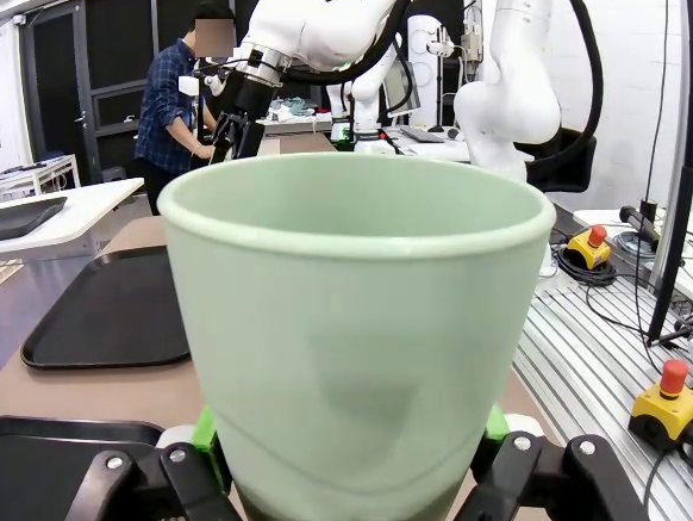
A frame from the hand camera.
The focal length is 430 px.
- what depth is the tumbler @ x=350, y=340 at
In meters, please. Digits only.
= 0.06
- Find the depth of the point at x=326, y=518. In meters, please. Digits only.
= 0.08
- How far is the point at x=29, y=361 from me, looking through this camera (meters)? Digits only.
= 0.40
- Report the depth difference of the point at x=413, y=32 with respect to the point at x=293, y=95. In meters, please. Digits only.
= -1.36
